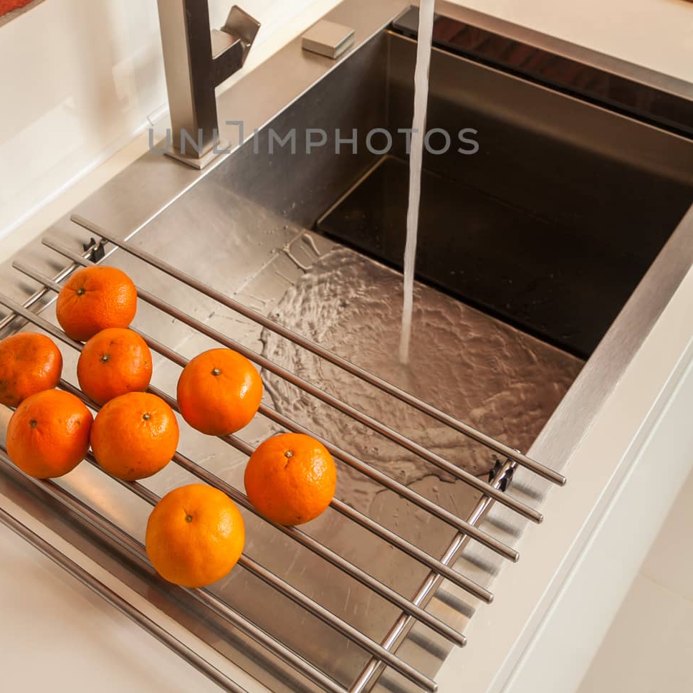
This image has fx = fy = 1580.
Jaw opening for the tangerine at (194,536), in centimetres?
6.2
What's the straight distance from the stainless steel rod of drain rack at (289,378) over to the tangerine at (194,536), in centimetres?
13.9
